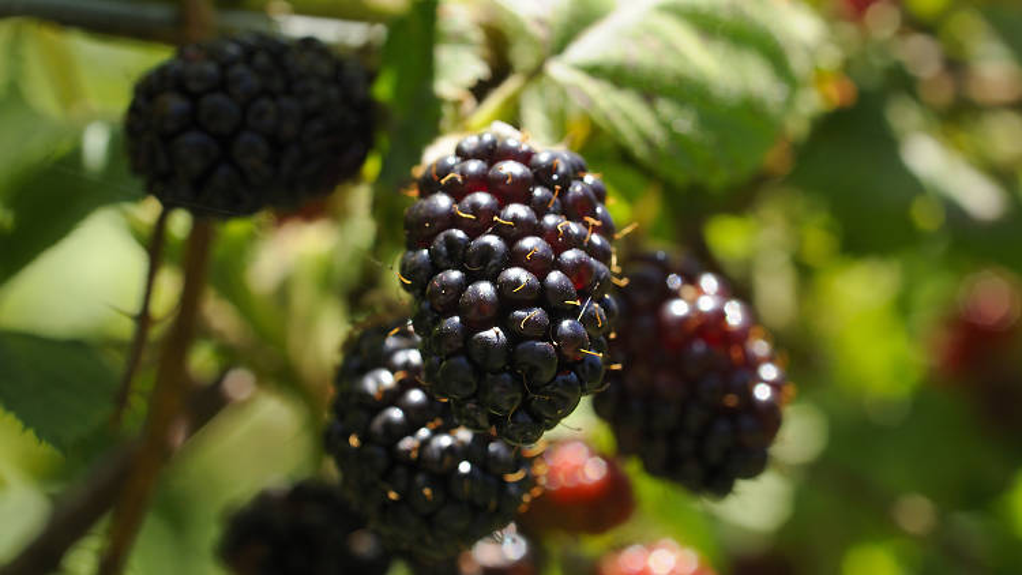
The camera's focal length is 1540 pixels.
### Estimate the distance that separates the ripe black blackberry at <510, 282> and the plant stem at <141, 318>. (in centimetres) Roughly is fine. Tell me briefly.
About 5 centimetres apart.

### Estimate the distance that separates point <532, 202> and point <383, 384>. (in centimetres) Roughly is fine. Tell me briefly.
About 2 centimetres apart.

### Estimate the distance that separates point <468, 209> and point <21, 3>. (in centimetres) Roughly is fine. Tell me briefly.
About 6 centimetres apart.

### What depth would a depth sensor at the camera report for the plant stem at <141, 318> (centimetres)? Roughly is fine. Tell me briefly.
About 15 centimetres.

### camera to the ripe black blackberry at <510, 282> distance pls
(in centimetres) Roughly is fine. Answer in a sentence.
The depth is 13 centimetres.

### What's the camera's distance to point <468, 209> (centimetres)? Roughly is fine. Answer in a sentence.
Its depth is about 13 centimetres.

